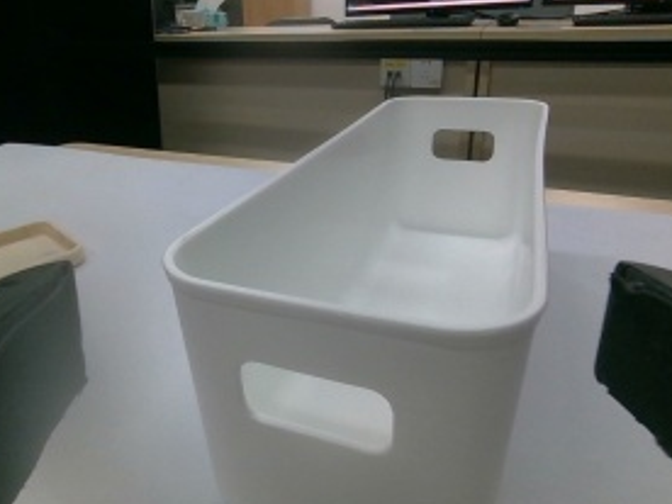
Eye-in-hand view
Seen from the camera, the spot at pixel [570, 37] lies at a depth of 1.05 meters.
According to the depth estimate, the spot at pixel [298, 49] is 1.22 meters from the camera.
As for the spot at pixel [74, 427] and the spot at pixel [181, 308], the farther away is the spot at pixel [74, 427].
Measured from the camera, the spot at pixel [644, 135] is 1.39 meters away.
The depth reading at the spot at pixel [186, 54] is 1.33 meters.
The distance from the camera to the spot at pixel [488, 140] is 1.51 meters.
